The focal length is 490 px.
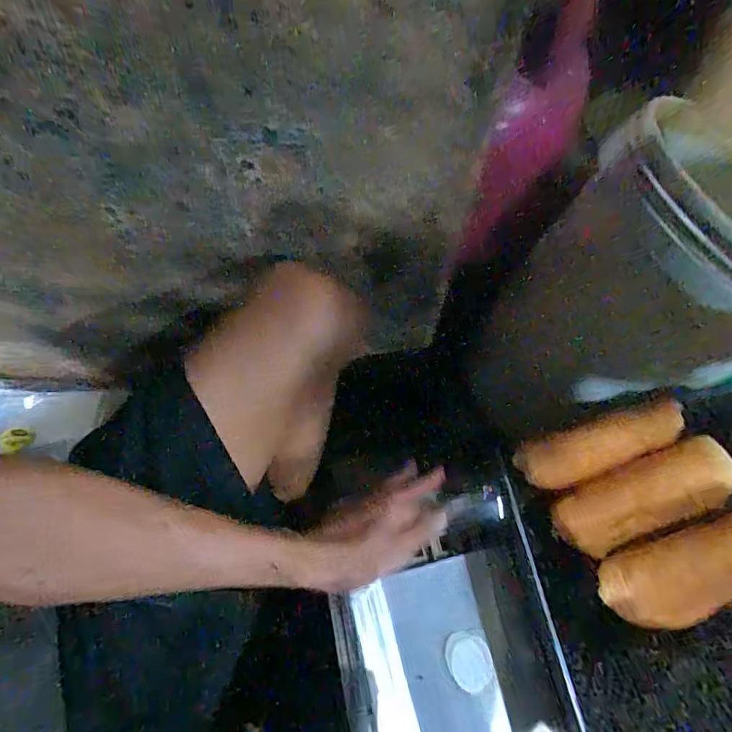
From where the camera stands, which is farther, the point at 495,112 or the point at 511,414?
the point at 511,414

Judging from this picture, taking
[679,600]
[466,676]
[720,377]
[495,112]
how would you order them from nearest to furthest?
1. [495,112]
2. [679,600]
3. [466,676]
4. [720,377]

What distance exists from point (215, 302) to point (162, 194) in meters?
0.112

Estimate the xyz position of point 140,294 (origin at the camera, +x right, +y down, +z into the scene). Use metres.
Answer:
(-0.151, -0.048, 0.325)

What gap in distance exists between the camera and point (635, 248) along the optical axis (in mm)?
407

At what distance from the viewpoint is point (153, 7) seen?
0.438ft

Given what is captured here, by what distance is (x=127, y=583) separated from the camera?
1.040ft

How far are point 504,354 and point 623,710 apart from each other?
1.051 feet

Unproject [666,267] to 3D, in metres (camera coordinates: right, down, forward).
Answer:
(0.253, -0.083, 0.409)

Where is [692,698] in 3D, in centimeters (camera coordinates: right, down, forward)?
(27.1, 27.6, 40.3)

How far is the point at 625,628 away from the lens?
1.414ft

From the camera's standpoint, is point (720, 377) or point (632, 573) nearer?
point (632, 573)

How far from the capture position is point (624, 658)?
42.3cm

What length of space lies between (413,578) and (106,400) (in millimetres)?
313

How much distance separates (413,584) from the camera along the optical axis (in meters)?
0.459

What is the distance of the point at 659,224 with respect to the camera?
1.287ft

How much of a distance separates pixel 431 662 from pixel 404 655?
0.024 metres

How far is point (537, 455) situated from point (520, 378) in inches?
3.33

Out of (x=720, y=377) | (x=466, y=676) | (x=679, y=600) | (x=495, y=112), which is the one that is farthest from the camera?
(x=720, y=377)

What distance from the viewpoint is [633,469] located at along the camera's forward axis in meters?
0.427

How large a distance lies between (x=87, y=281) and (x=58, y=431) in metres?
0.119

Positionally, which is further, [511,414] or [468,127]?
[511,414]

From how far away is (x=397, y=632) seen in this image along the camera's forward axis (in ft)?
1.446
